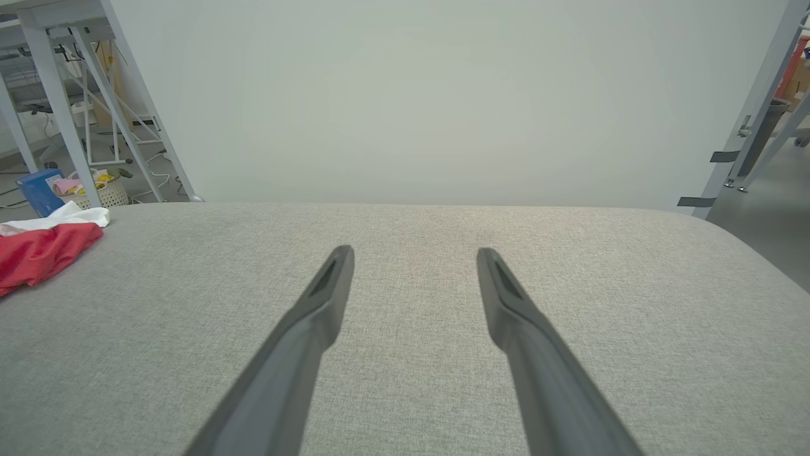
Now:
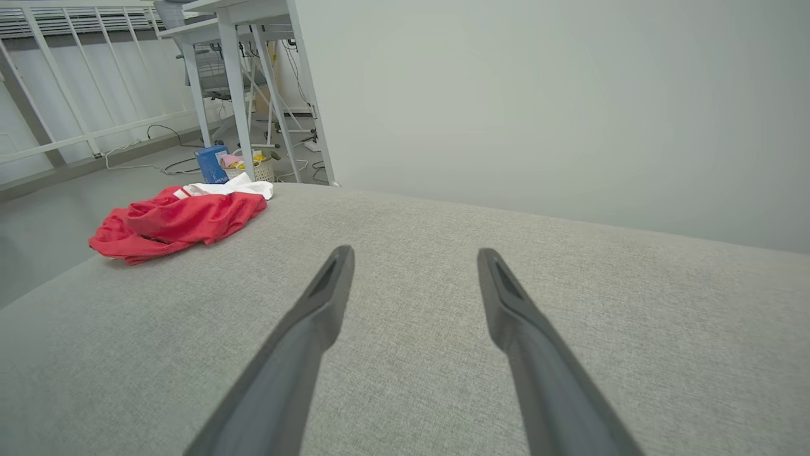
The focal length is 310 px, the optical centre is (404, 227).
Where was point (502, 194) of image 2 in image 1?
[361, 187]
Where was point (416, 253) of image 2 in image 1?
[260, 255]
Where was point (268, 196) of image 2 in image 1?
[104, 223]
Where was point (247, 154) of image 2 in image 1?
[85, 177]
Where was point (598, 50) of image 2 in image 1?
[411, 58]
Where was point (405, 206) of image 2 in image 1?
[257, 212]
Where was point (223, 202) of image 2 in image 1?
[45, 237]
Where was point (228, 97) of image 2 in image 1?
[50, 111]
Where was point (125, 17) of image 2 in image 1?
out of view
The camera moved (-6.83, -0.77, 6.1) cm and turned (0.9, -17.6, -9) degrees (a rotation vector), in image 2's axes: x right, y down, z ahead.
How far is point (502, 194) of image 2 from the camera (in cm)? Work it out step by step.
In image 1: (361, 187)
Lens distortion: small
Corrected for the turn = (361, 187) rotated by (-0.9, 17.6, 9) degrees = (463, 193)
Disparity in x = 463 − 502 = -39 px
Pixels from centre = 463 − 404 = 59 px
Depth = (focal length × move right − pixels from centre × move ahead) ÷ disparity = (310 × (-6.83) − 59 × 6.1) ÷ (-39) = (-2117.3 − 359.9) ÷ (-39) = -2477.2 ÷ (-39) = 63.5 cm
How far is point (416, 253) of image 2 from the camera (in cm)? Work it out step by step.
In image 1: (260, 255)
Lens distortion: small
Corrected for the turn = (260, 255) rotated by (-0.9, 17.6, 9) degrees = (361, 243)
Disparity in x = 361 − 416 = -55 px
Pixels from centre = 361 − 404 = -43 px
Depth = (focal length × move right − pixels from centre × move ahead) ÷ disparity = (310 × (-6.83) − (-43) × 6.1) ÷ (-55) = (-2117.3 − (-262.3)) ÷ (-55) = -1855 ÷ (-55) = 33.7 cm
